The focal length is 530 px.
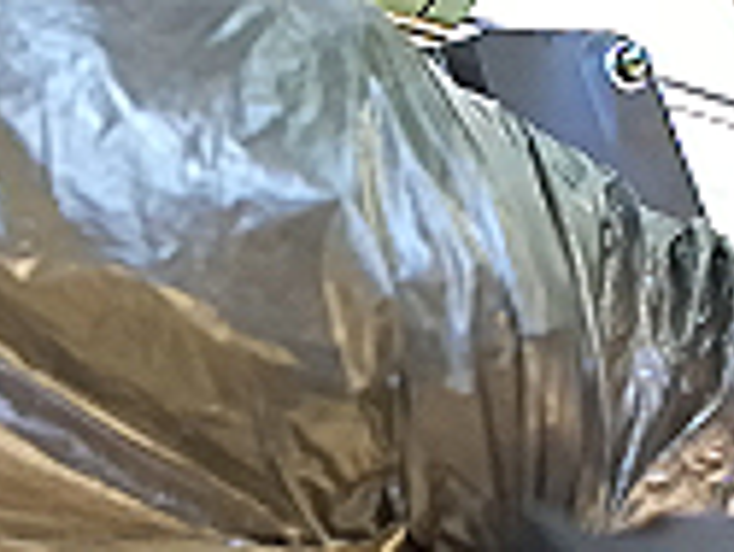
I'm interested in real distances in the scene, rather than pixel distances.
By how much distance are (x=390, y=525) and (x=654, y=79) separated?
64.1 cm

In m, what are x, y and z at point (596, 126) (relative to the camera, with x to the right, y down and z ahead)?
(0.247, -0.162, 0.577)

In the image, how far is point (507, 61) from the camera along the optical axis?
56.5 centimetres

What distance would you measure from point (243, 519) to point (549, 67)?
0.567m

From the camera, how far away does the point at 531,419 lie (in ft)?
0.417

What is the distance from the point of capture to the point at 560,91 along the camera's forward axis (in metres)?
0.568

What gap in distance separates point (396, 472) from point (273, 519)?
0.034 meters

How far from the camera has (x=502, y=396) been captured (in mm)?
125

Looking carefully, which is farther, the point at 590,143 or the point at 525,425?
the point at 590,143

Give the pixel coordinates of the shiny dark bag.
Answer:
[237, 278]

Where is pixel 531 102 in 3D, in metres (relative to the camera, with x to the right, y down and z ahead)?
(0.173, -0.182, 0.561)

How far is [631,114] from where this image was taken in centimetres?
59.2

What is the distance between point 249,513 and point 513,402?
0.071 metres

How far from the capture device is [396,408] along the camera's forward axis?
0.127m

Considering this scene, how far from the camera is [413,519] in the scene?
0.441ft

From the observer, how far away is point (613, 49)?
1.933 feet
